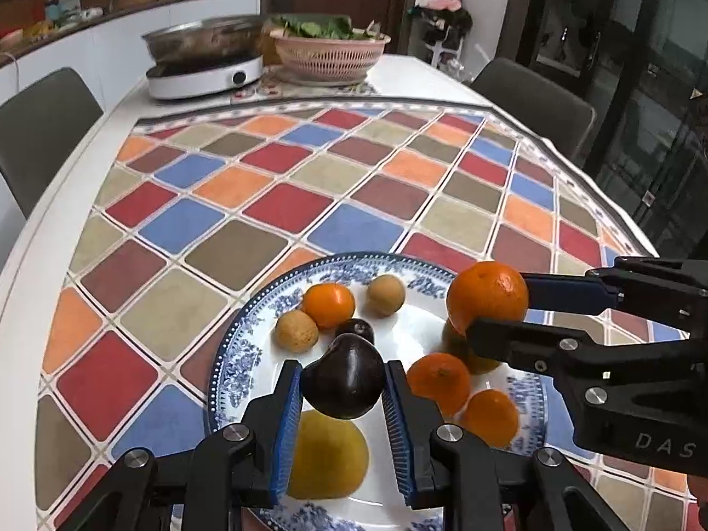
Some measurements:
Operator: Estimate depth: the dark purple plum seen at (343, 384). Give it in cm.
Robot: 10.8 centimetres
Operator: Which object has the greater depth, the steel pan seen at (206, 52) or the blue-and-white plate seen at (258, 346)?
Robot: The steel pan
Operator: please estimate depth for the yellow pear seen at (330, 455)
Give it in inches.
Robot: 5.5 inches
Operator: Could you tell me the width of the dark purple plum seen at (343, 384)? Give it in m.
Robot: 0.030 metres
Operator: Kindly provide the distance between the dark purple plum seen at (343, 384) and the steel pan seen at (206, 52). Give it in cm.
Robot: 63.6 centimetres
